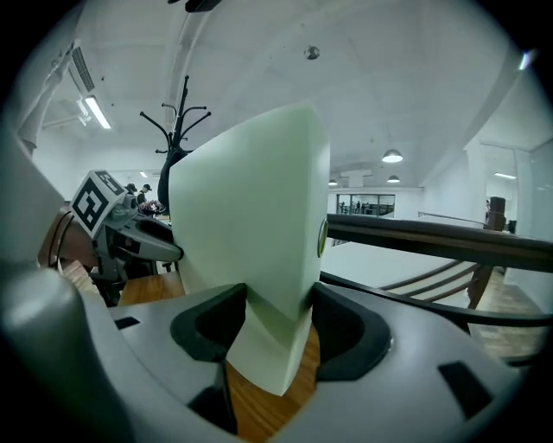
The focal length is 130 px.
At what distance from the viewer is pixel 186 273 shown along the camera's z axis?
0.490 ft

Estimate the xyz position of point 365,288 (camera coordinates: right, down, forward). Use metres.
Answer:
(0.277, 0.211, 0.342)

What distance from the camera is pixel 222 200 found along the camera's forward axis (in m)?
0.099

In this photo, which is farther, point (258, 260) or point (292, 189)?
point (258, 260)

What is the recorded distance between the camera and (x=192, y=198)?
4.73 inches

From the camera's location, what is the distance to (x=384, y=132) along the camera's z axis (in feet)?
8.767

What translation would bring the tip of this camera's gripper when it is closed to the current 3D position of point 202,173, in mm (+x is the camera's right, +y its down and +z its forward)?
(-62, -98, 1)

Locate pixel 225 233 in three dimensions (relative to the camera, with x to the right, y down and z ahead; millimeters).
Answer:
(-41, 9, 102)

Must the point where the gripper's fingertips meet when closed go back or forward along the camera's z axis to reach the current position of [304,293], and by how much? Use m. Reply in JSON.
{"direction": "back", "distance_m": 0.028}

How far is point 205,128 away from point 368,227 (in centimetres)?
473.3

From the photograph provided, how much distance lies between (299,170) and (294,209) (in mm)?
20

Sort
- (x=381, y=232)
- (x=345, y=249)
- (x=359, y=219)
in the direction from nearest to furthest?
(x=381, y=232)
(x=359, y=219)
(x=345, y=249)

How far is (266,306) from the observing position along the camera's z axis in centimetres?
9.1

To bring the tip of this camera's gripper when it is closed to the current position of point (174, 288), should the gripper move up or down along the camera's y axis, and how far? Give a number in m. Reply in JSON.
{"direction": "down", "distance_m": 0.216}

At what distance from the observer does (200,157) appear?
0.106 m

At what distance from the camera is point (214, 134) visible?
135.97 inches

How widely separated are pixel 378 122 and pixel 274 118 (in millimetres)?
4356

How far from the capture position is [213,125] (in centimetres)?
316.6

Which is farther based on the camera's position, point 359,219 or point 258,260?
point 359,219

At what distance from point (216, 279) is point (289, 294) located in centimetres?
7.8

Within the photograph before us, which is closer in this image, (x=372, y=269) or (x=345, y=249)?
(x=372, y=269)

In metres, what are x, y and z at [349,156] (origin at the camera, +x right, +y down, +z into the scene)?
(2.907, -2.634, 4.561)

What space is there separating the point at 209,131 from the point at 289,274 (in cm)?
477.0

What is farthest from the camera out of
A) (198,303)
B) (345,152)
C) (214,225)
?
(345,152)

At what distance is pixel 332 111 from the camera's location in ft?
8.434

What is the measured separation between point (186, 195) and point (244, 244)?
0.307 feet

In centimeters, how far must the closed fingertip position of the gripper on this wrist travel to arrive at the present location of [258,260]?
3.2
